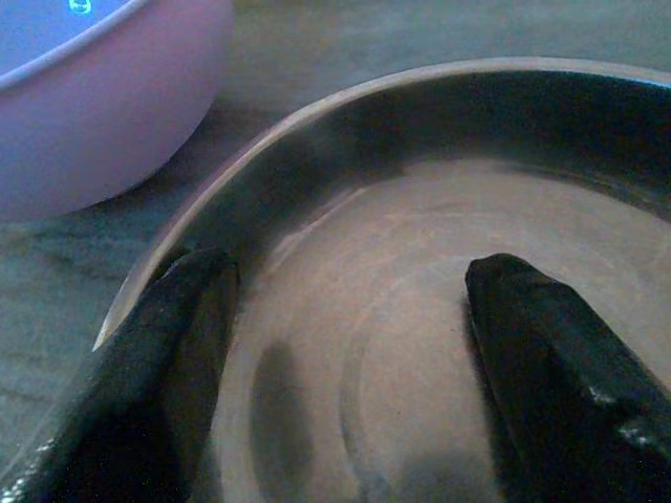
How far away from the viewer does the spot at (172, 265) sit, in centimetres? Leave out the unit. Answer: 9.2
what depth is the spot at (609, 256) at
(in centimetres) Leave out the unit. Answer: 10.7
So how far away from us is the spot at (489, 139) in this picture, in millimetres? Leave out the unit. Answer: 125
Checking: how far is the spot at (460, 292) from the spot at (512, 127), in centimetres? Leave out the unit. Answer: 5.1
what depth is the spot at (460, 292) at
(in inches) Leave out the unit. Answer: 4.4
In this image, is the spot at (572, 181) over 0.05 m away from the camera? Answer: Yes
